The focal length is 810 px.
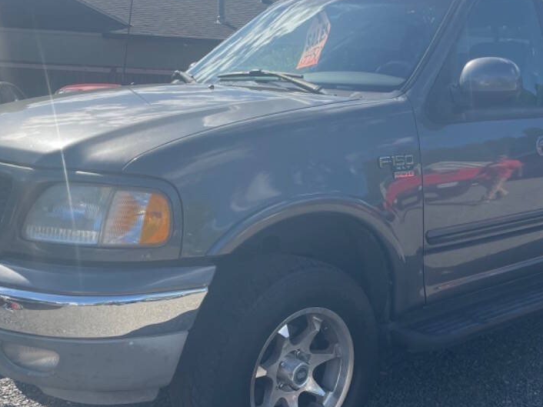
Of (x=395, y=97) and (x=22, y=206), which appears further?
(x=395, y=97)

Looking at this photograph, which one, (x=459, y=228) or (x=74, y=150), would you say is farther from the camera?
(x=459, y=228)

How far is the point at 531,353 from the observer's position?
4.50 metres

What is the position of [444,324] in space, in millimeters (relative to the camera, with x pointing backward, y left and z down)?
(-3582, -782, 544)

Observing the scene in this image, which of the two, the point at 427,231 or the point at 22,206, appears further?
the point at 427,231

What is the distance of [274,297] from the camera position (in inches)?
113

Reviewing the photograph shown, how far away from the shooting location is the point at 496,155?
372 cm

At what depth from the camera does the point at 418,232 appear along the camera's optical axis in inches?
134

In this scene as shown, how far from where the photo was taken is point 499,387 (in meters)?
4.01

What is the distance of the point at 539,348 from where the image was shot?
4.60m

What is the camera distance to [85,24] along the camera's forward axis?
2270 cm

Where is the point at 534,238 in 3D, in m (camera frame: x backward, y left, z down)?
(-4.06, -1.35, 0.18)

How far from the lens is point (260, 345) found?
2872 mm

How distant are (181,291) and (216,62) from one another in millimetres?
2148

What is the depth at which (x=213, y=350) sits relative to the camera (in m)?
2.78

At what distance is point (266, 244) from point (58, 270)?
0.86 metres

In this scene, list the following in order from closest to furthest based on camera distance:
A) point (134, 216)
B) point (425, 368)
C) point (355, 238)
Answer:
point (134, 216)
point (355, 238)
point (425, 368)

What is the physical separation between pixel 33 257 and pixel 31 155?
0.35 meters

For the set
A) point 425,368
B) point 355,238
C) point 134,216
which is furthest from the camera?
point 425,368

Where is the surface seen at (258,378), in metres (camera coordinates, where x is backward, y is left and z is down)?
(-3.07, 0.05, 0.67)

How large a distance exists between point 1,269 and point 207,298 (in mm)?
701

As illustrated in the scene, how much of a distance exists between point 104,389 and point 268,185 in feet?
2.94

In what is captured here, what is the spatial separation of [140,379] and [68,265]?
0.45 m
